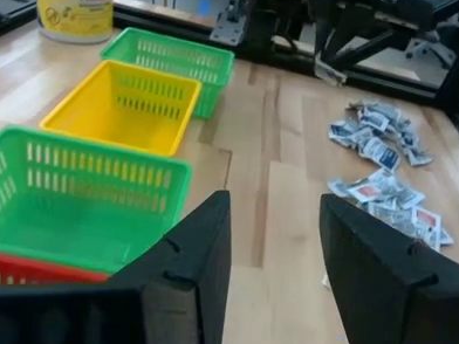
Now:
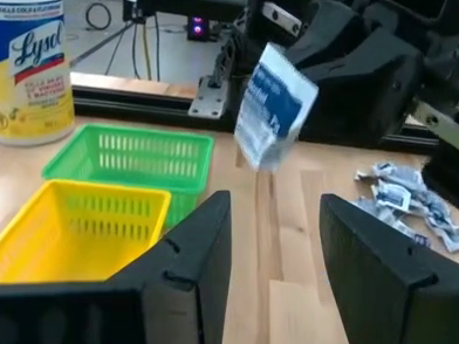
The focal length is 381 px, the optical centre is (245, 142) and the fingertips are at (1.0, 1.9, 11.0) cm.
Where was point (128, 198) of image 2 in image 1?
[167, 83]
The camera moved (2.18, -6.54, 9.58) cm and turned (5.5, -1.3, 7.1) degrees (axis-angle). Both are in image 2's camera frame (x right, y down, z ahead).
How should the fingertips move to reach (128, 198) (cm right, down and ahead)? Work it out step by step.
Same point in image 1: (167, 83)
Lens distortion: small
Corrected for the turn = (167, 83) rotated by (-5.5, 1.3, -7.1) degrees = (172, 129)
Disparity in y = 129 − 198 = -69 px
Pixels from centre = 129 − 142 = -13 px
Depth = (focal length × move down − pixels from centre × move ahead) / disparity = (381 × (-6.54) − (-13) × 9.58) / (-69) = (-2491.74 − (-124.54)) / (-69) = -2367.2 / (-69) = 34.3 cm
Right of the camera = (x − centre x) × depth / focal length = (128 − 245) × 34.3 / 381 = -10.5 cm
Down from the camera = (y − centre y) × depth / focal length = (198 − 142) × 34.3 / 381 = 5.0 cm
From the fingertips = (right, down, depth) − fingertips = (-10.5, 5.0, 34.3) − (1.0, 1.9, 11.0) = (-11.5, 3.1, 23.3) cm
Is that point where the fingertips would close? no
